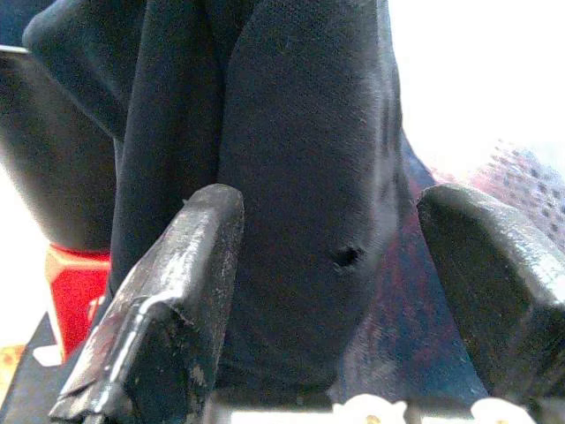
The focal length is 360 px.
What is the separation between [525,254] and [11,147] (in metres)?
0.42

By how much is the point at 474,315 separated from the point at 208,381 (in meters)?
0.06

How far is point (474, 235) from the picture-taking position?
0.240 ft

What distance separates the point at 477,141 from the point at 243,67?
5.82 inches

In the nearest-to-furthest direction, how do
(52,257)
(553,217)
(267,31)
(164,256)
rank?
(164,256) < (267,31) < (553,217) < (52,257)

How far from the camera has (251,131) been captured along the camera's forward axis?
11.4 cm

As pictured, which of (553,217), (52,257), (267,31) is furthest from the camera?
(52,257)

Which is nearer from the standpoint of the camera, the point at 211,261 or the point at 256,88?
the point at 211,261

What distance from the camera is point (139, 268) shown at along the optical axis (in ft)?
0.20

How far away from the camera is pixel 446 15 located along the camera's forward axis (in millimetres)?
213

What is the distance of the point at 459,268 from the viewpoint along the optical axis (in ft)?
0.26

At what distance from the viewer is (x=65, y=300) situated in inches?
19.03

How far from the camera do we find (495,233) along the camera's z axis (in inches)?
2.69

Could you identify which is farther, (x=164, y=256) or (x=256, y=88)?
(x=256, y=88)

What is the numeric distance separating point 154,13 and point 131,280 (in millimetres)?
86

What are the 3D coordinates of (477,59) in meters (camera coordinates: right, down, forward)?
(0.103, -0.078, 0.189)

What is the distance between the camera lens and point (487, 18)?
18.0cm

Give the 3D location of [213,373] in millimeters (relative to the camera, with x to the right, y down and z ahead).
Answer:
(-13, 31, 67)

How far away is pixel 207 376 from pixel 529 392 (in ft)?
0.18

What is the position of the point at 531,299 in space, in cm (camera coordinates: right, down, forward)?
(4.0, 1.5, 5.8)

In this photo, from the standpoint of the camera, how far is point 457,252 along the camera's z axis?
8.1 cm

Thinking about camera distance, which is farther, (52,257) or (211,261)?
(52,257)

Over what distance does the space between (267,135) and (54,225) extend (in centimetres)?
40.9
